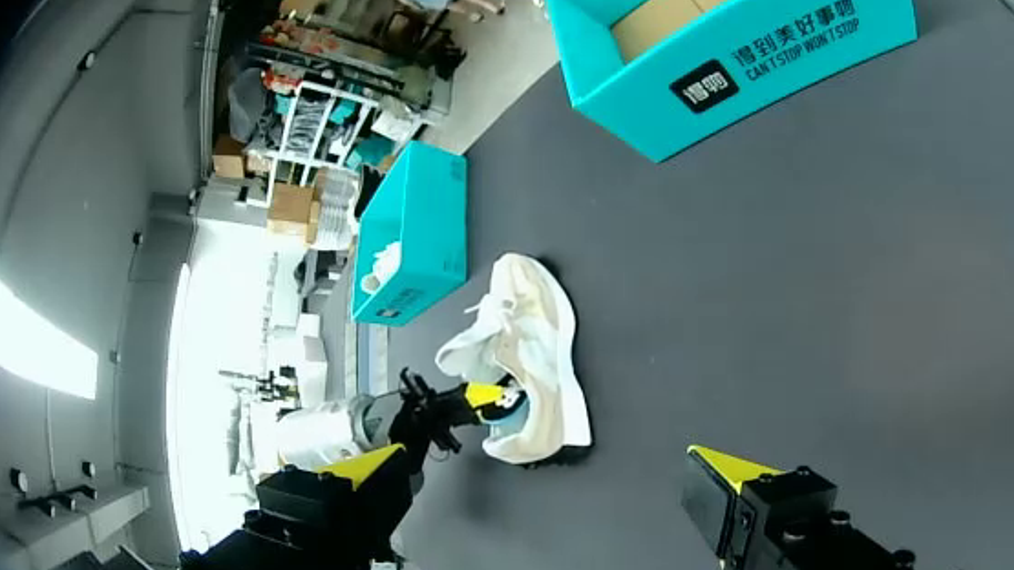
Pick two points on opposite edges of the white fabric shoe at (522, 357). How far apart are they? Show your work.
Real size ≈ 15.7 cm
Opposite edges: (441, 369), (570, 351)
Size in pixels = √((570 − 441)² + (369 − 351)²) = 130 px
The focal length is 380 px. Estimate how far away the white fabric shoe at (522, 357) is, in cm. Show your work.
Distance from the camera = focal length × real size ÷ size in pixels = 380 × 15.7 ÷ 130 = 45.9 cm
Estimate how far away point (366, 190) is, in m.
1.630
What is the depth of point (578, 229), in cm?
50.7
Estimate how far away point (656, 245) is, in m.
0.408
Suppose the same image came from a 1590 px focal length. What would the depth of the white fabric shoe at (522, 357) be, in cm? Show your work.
Distance from the camera = focal length × real size ÷ size in pixels = 1590 × 15.7 ÷ 130 = 192.0 cm
